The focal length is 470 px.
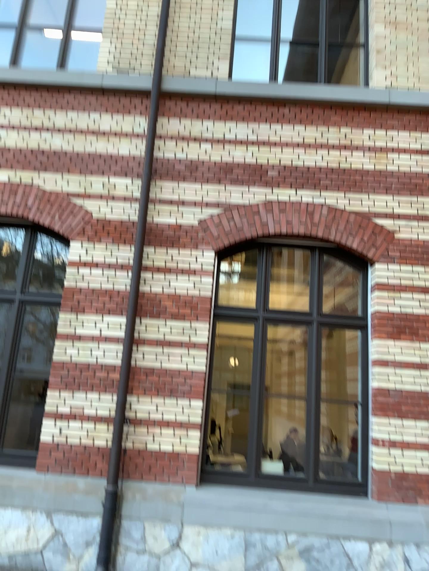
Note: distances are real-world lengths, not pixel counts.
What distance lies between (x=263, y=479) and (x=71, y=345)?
7.64 feet

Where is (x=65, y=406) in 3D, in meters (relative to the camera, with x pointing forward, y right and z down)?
(4.70, -1.48, 1.26)

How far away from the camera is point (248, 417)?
4906 millimetres

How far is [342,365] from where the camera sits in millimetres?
4980

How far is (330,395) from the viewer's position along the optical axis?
4977 millimetres

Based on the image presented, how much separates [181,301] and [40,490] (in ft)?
7.31

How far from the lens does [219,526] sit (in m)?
4.33

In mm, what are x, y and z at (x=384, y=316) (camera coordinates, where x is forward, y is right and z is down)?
(4871, 1755, 385)

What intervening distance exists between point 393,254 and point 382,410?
1.59m

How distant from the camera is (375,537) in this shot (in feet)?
14.1

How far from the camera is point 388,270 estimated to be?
16.3ft

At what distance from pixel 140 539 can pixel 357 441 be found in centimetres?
228

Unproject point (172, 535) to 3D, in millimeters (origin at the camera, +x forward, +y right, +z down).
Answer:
(4297, -377, 2325)

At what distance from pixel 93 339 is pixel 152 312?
647 millimetres

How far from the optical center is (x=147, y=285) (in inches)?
195

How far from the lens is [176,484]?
4496mm

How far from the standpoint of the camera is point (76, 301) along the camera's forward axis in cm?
493

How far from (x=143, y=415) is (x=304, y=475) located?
1.70 metres
